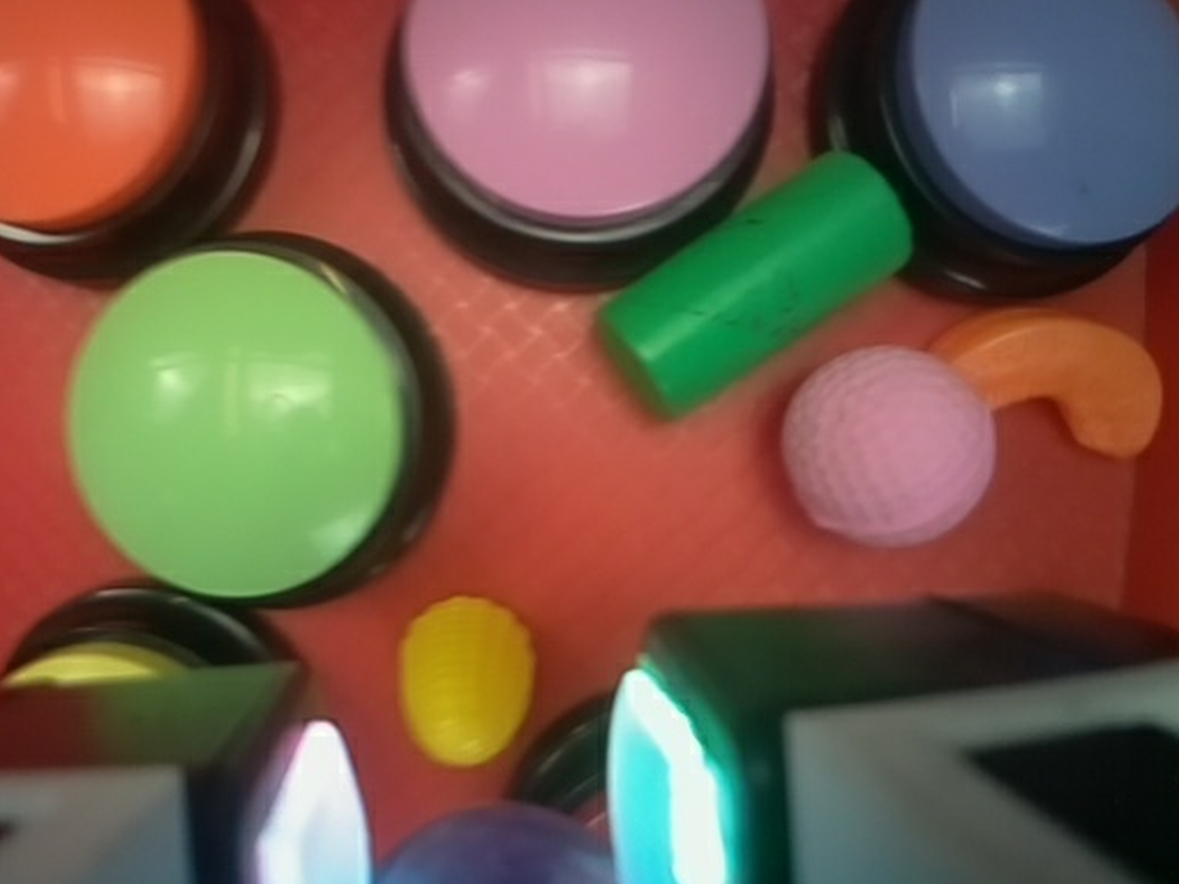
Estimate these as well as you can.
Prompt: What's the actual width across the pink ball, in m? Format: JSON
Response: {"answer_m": 0.041}

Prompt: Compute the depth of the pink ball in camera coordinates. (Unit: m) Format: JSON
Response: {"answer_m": 0.147}

